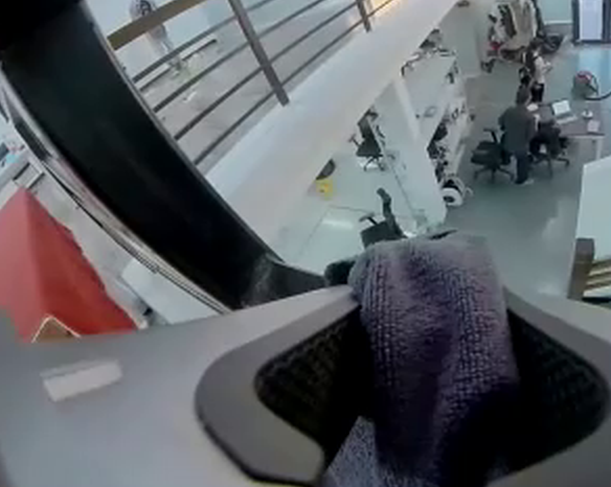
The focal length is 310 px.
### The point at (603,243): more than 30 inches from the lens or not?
Yep.

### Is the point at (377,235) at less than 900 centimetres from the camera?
Yep.

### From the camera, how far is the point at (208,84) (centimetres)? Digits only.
167.3

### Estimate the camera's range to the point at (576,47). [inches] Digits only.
169.7

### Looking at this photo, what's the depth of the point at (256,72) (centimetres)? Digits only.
181.1

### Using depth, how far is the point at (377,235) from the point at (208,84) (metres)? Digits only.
3.101

